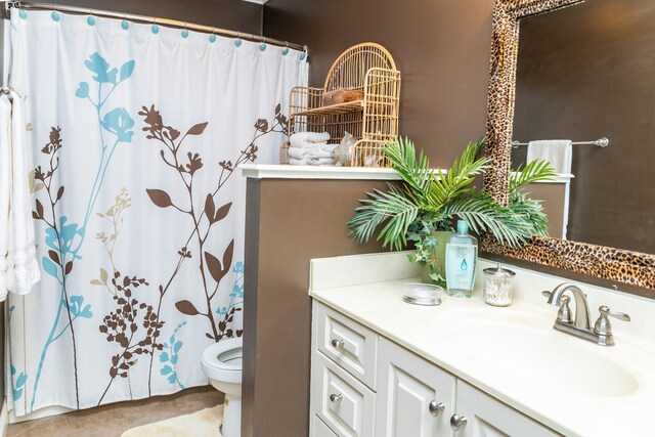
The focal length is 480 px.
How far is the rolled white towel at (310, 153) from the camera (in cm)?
224.4
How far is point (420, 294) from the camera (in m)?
1.500
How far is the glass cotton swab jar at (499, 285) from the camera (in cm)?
147.8
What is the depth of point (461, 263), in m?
1.561
